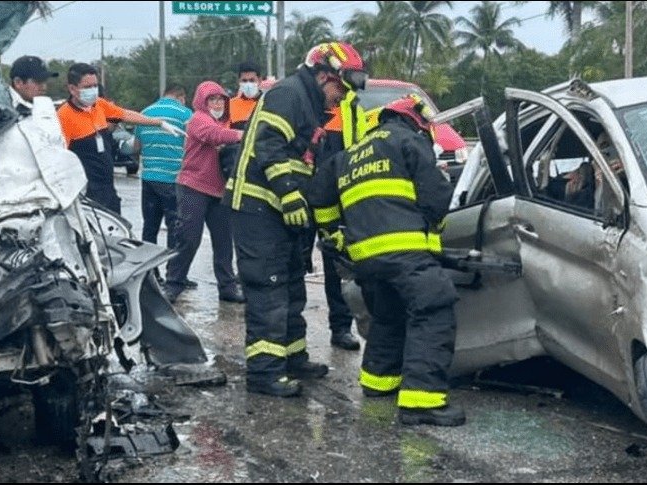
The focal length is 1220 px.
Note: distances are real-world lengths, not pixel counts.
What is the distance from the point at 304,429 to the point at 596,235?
5.29 feet

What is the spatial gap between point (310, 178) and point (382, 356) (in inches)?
38.8

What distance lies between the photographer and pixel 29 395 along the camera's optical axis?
5.51m

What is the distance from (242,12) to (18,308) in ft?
74.7

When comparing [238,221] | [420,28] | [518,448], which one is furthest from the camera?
[420,28]

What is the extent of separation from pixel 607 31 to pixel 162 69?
14185mm

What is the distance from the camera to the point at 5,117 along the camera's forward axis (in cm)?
539

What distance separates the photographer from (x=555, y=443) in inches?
211

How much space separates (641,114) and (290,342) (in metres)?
2.34

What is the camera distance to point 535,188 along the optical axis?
5935 millimetres

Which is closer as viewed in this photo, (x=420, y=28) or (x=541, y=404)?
(x=541, y=404)

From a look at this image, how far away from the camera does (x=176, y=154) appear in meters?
9.53

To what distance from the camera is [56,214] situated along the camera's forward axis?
17.1 ft

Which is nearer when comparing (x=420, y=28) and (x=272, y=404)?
(x=272, y=404)

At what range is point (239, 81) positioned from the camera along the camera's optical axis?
9.50 metres

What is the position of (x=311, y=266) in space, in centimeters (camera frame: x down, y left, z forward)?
(14, 7, 701)

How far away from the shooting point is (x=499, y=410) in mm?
5959

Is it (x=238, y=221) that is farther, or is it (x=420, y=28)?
(x=420, y=28)

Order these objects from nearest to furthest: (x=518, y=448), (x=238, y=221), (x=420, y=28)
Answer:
1. (x=518, y=448)
2. (x=238, y=221)
3. (x=420, y=28)

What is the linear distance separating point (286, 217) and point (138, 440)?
1490mm

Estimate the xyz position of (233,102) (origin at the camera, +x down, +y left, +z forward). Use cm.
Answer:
(-105, 68, 914)

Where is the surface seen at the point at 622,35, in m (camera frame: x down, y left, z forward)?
(-4.47, -6.46, 26.25)

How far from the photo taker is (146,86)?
178 feet
